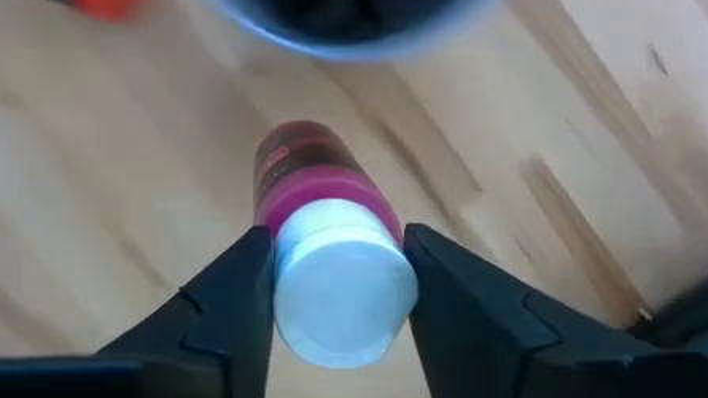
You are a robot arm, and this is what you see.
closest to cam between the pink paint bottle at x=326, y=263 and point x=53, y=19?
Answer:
It's the pink paint bottle at x=326, y=263.
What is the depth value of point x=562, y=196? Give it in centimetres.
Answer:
24.5 centimetres.
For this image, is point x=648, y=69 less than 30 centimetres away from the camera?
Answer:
Yes.
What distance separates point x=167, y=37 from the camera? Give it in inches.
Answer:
Roughly 8.6 inches from the viewpoint.
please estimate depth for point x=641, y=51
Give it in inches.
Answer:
I'd estimate 9.0 inches.
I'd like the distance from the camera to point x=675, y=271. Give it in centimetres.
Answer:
About 25.5 centimetres from the camera.
